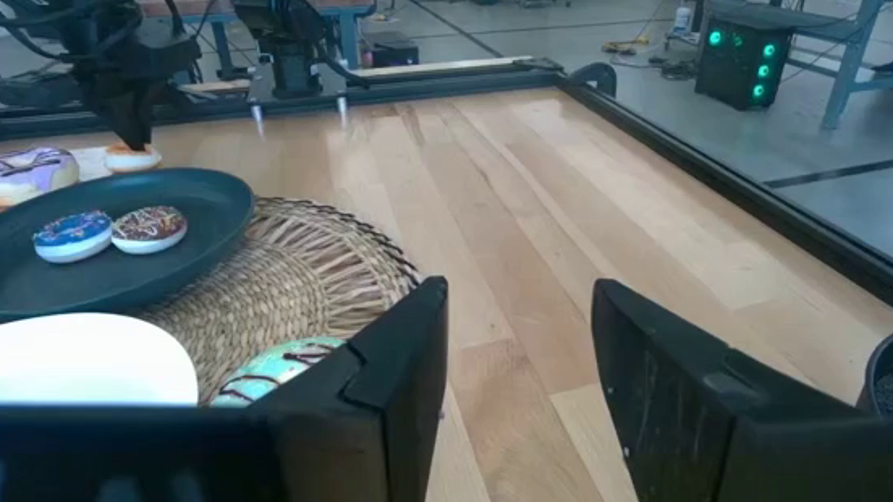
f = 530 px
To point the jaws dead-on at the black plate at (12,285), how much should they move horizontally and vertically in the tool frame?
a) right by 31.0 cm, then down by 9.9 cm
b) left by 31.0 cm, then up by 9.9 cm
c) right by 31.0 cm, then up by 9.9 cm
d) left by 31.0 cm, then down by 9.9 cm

d

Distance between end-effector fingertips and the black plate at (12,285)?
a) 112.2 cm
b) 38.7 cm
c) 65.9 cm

b

